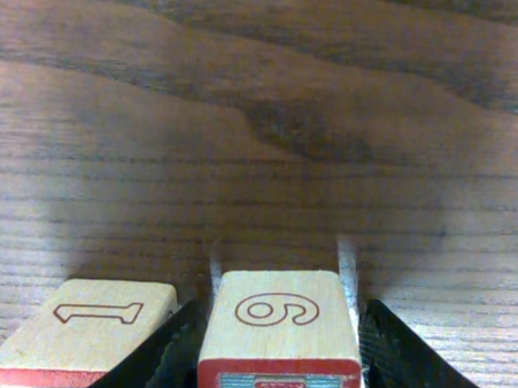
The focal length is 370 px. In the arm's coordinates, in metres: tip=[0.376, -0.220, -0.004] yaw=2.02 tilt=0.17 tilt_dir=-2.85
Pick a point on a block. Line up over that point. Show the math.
Block: at (279, 349)
Spot straight below the gripper: (276, 312)
Offset right in the image ~ 0.000 m
Offset up in the image ~ 0.010 m, ignoring height (the point only appears below the landing spot because of the viewpoint)
Image right, in the arm's axes = (cos(yaw), sin(yaw)) = (cos(2.02), sin(2.02)) = (-0.434, 0.901)
Image up, in the arm's axes = (-sin(yaw), cos(yaw)) = (-0.901, -0.434)
Move = offset right * image right + offset up * image up = 0.000 * (-0.434, 0.901) + 0.010 * (-0.901, -0.434) = (-0.009, -0.004) m
New position = tip + move = (0.376, -0.220) + (-0.009, -0.004) = (0.367, -0.224) m
Distance to move = sqrt((-0.009)**2 + (-0.004)**2) = 0.010 m
Lined up before the move (within 0.02 m)? 0.010 < 0.02, so yes
